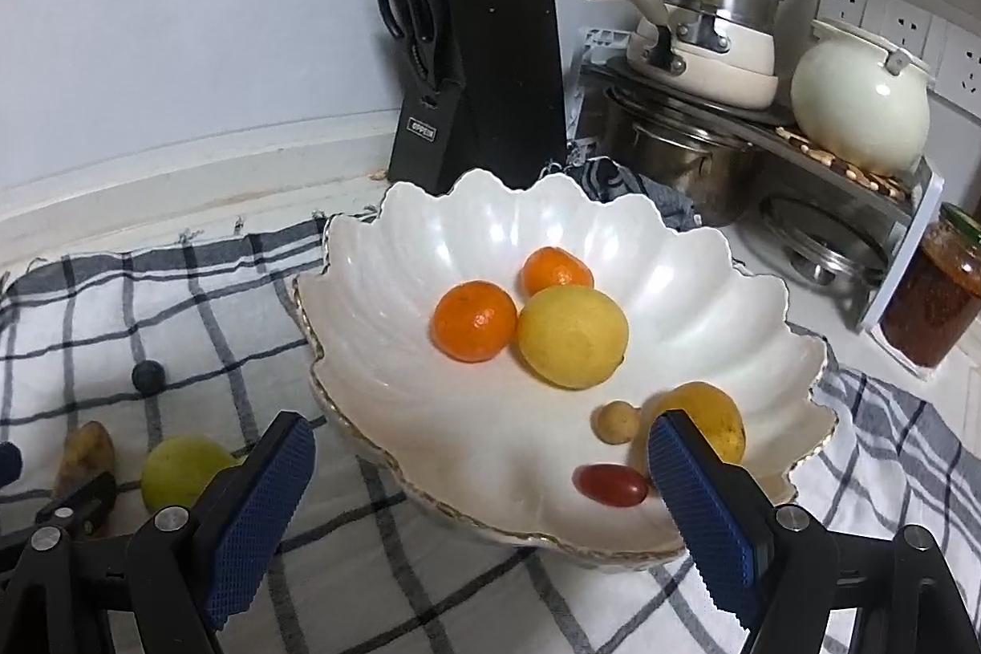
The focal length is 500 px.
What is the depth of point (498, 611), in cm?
17.1
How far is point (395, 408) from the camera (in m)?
0.231
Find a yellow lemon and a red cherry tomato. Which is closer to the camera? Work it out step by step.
Yellow lemon: at (574, 339), depth ~ 24.6 cm
Red cherry tomato: at (612, 485), depth ~ 20.2 cm
Compare the depths: 20.2 < 24.6
Closer: red cherry tomato
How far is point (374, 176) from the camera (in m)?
0.482
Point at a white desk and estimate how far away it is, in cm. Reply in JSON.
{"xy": [154, 234], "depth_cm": 35.5}
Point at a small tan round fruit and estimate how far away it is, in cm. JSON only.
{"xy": [616, 420], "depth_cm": 23.6}
